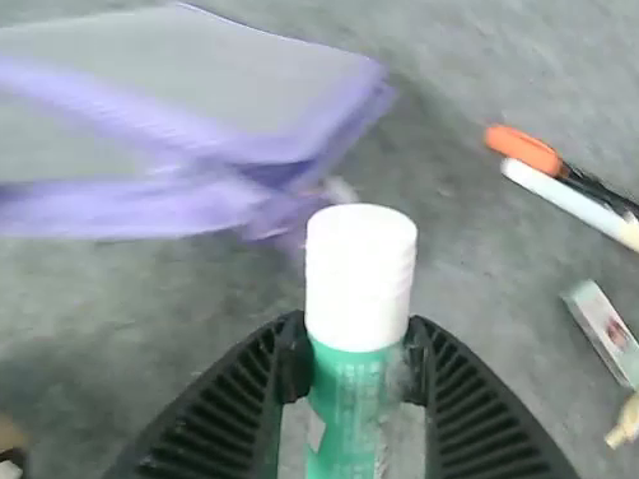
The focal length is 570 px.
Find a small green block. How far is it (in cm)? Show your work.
Position in the image: (609, 335)
Endpoints: (593, 345), (624, 323)
Size in the image = √((624 - 593)² + (345 - 323)²) = 38 px
Physical size ≈ 2.0 cm
Distance = focal length · physical size / size in the image = 570 · 2.0 / 38 = 30.0 cm
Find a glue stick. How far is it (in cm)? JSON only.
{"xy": [360, 268], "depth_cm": 11.3}
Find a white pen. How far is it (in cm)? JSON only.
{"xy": [615, 227], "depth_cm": 31.6}
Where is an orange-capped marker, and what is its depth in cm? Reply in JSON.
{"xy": [589, 189], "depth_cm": 31.7}
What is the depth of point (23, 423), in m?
0.29
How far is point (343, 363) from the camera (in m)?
0.12
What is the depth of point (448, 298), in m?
0.31
